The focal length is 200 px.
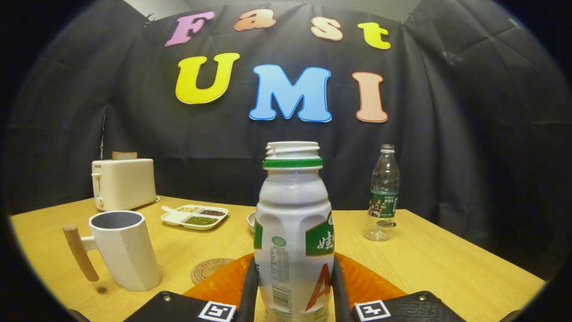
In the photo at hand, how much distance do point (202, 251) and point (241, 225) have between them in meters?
0.163

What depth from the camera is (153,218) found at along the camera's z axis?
405mm

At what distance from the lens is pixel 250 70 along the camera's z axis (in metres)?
0.720

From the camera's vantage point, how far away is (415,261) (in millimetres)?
250

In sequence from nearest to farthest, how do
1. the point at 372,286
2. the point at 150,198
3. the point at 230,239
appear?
the point at 372,286
the point at 230,239
the point at 150,198

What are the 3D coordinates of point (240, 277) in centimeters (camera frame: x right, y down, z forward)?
(-2.8, 7.7, 9.6)

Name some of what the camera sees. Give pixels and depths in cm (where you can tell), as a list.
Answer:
- toaster (122, 184)
- table (451, 260): 22.3 cm
- cup (124, 248)
- orange mat (372, 284): 8.0 cm
- tray (196, 217): 42.3 cm
- round coaster (210, 267): 22.4 cm

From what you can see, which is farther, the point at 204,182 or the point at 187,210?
the point at 204,182

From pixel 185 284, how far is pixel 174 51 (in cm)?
105.1

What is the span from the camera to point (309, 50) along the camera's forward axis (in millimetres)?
713

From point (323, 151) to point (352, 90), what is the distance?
12.02 inches

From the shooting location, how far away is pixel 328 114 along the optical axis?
718 mm

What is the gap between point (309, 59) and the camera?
714 mm

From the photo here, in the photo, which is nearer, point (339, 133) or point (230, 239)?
point (230, 239)

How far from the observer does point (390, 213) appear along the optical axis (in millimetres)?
359

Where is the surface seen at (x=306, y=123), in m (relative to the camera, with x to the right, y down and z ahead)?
(0.072, -0.159, 0.722)

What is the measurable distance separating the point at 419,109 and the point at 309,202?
0.863m

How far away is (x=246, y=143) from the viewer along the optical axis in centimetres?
72.7
